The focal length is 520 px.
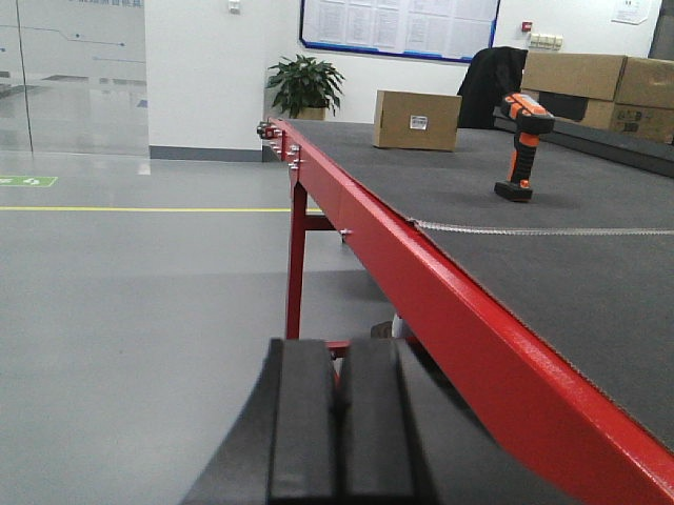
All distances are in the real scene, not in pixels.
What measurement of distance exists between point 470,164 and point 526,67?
759mm

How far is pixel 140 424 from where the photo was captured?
4.621ft

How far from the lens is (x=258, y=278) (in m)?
2.35

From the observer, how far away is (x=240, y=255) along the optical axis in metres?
2.59

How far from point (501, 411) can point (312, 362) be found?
0.39 metres

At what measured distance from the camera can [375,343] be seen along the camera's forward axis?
4.54 inches

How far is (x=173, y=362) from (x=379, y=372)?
170.8cm

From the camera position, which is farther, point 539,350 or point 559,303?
point 559,303

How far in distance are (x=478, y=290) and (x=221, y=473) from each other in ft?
1.67

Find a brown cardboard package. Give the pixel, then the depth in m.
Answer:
[417, 121], 1.082 m

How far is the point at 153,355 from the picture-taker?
1.71 meters

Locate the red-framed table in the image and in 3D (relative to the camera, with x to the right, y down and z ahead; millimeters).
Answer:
(421, 284), at (103, 58, 624)

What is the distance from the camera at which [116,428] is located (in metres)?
1.38

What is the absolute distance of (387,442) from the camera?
9.0 centimetres

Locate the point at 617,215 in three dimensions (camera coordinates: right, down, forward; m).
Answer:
(0.509, -0.038, 0.949)

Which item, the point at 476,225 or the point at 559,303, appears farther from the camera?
the point at 476,225

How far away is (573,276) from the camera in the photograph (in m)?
0.65

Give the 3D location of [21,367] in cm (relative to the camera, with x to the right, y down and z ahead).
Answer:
(-95.0, 39.9, 159.5)

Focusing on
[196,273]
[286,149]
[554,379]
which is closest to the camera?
[554,379]
